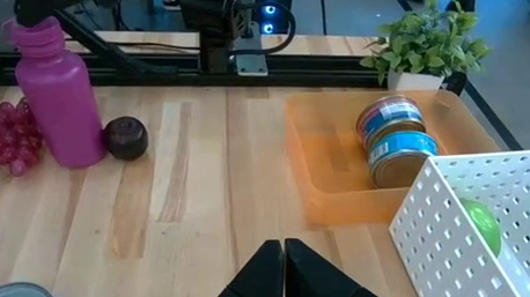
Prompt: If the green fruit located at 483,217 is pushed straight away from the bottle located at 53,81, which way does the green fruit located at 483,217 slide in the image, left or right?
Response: right

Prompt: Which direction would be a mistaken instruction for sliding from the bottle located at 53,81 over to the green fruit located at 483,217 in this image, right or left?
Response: left

